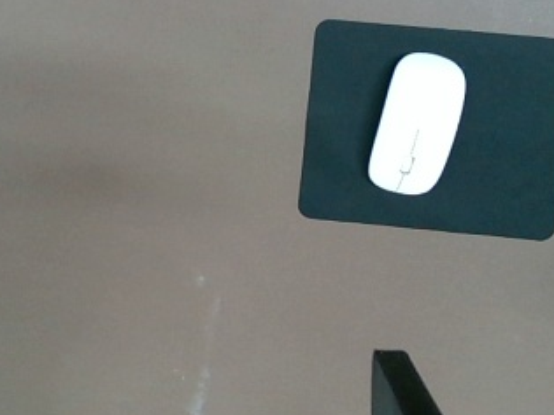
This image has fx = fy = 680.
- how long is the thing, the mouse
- Around 10.9 cm
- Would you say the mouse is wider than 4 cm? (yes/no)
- Yes
